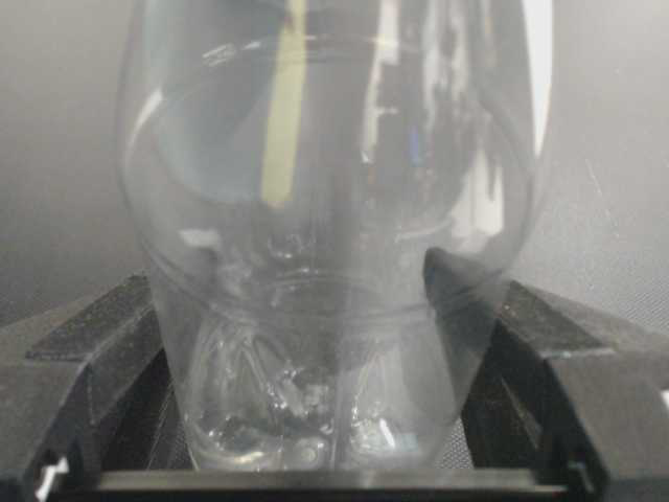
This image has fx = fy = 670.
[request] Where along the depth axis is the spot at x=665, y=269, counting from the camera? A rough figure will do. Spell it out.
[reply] seventeen centimetres
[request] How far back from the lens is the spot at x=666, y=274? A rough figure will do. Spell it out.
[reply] seventeen centimetres
